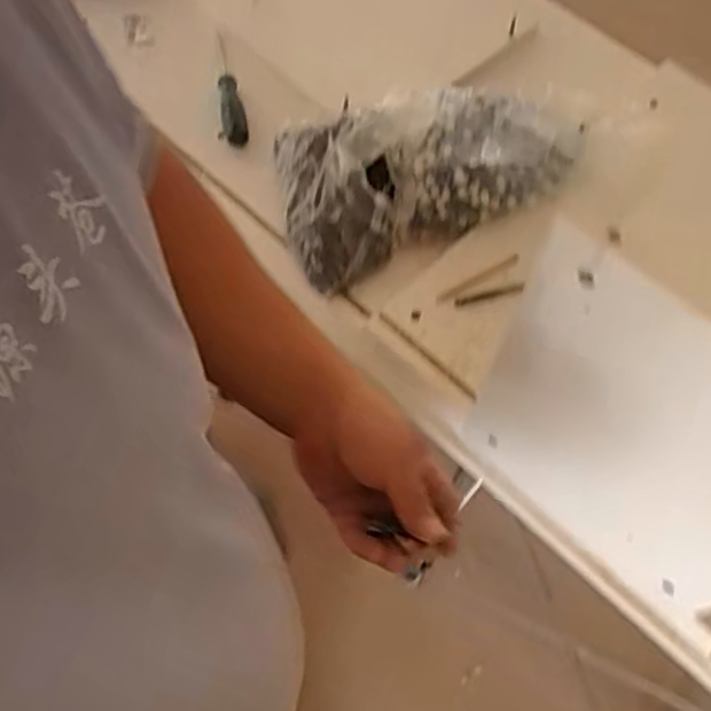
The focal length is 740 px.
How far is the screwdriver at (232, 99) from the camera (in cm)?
97.4
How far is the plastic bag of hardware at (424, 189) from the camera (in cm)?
88.9
